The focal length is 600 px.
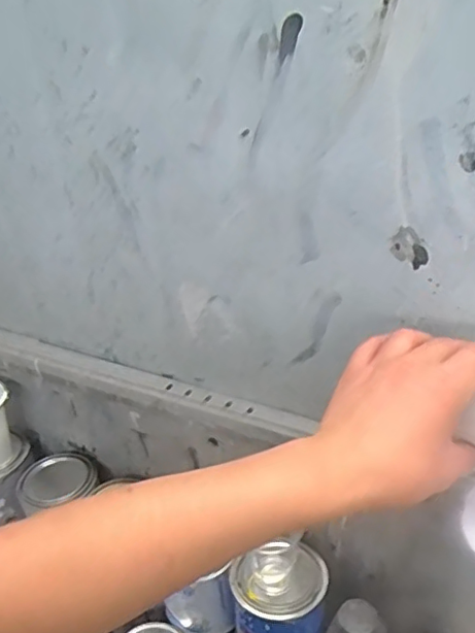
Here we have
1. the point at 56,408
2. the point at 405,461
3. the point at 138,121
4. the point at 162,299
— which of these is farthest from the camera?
the point at 56,408

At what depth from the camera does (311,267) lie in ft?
1.674

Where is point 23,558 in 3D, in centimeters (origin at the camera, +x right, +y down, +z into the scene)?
(-10.3, 11.6, 27.5)

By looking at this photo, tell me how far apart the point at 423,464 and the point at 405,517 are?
1.091ft

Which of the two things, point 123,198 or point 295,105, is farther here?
point 123,198

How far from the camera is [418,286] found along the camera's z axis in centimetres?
47.4

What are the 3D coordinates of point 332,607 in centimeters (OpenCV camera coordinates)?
(11.2, 34.0, 67.4)

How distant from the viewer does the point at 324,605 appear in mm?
664

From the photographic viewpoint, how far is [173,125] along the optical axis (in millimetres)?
509

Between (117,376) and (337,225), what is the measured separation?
0.328 metres

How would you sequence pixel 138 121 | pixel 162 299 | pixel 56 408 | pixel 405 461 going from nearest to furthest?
pixel 405 461, pixel 138 121, pixel 162 299, pixel 56 408

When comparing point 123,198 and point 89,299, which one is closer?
point 123,198

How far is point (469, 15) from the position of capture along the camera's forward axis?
1.239 feet

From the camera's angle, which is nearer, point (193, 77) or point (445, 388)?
point (445, 388)

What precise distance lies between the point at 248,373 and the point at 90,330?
0.214m

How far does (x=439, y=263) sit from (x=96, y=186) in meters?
0.325

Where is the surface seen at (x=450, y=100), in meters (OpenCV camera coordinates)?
(0.133, -0.133, 0.402)

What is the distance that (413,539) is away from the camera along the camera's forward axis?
64.1cm

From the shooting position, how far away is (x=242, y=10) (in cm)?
44.2

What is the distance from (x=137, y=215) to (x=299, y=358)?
20.3 centimetres

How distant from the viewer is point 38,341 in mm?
763

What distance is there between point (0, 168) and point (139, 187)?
18.6 cm

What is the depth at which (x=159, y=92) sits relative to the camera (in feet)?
1.653
